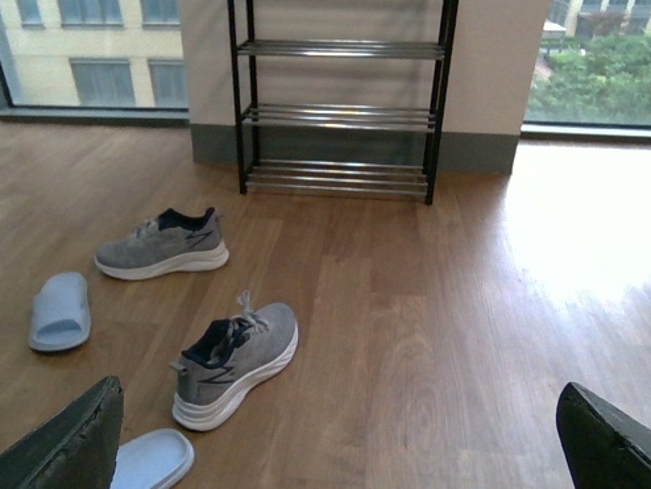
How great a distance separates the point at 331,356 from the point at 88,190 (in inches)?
36.35

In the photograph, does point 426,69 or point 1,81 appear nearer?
point 426,69

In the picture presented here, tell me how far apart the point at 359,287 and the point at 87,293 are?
0.53 metres

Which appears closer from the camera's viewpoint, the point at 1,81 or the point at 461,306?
the point at 461,306

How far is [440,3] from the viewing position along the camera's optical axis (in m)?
1.36

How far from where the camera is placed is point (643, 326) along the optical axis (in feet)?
3.09

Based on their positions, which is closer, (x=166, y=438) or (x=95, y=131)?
(x=166, y=438)

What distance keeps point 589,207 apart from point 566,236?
20.0cm

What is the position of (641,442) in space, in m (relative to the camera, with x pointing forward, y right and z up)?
(0.081, 0.048, -0.030)

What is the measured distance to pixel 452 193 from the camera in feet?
4.78

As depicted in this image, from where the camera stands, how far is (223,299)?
3.224 feet

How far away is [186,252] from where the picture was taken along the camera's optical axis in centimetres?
104.8

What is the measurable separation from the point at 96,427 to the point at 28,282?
3.559 ft

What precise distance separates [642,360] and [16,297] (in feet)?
3.67

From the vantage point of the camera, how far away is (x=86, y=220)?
1.25 meters

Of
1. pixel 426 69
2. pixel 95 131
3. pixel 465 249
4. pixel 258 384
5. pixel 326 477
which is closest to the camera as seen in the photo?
pixel 326 477

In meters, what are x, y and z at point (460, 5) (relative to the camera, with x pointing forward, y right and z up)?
(1.382, 0.340, 0.603)

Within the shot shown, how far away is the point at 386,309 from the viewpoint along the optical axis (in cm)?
97.3

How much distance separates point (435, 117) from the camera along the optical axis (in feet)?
4.77

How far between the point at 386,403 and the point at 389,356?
10.6 cm

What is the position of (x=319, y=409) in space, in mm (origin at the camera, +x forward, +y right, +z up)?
(750, -9, -240)

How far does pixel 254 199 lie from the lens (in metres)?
1.39

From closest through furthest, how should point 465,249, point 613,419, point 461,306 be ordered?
point 613,419 → point 461,306 → point 465,249
